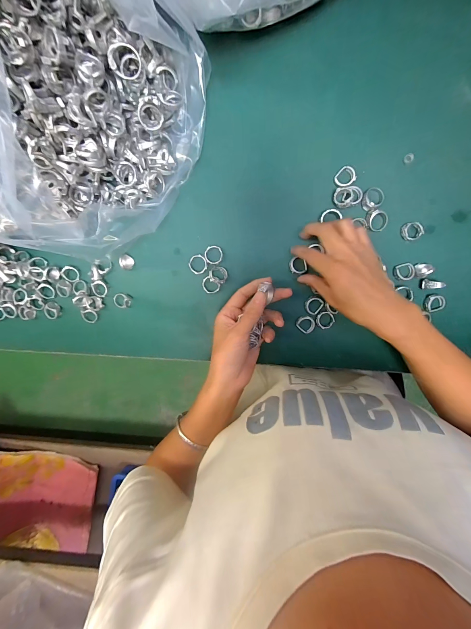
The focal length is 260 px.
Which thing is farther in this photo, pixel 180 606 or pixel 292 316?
pixel 292 316

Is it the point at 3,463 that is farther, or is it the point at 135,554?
the point at 3,463

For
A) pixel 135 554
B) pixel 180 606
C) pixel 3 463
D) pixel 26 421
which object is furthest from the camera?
pixel 26 421

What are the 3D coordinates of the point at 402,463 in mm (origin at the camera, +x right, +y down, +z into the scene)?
(122, 109, 194)

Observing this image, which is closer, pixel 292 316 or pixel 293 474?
pixel 293 474

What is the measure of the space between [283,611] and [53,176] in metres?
0.409

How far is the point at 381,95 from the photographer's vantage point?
318mm

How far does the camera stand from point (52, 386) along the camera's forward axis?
1.211m

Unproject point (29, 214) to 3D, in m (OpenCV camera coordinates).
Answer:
(-0.252, -0.123, 0.323)

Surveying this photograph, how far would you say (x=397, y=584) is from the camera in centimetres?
14.8

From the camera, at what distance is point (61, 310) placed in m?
0.368

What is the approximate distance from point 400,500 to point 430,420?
0.073m

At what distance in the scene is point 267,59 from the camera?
32.3 centimetres

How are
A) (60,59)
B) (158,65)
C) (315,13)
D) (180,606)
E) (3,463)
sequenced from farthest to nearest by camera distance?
1. (3,463)
2. (315,13)
3. (158,65)
4. (60,59)
5. (180,606)

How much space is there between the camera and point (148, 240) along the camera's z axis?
1.153 feet

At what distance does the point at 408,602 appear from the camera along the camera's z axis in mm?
143

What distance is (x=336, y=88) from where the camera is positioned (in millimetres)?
322

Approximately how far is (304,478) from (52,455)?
1155 mm

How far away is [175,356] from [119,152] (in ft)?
0.858

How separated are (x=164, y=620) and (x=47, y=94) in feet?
1.394

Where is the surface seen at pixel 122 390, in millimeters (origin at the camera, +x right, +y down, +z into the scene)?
(-495, 331, 1154)

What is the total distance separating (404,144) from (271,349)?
304mm

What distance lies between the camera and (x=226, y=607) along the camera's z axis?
0.150m
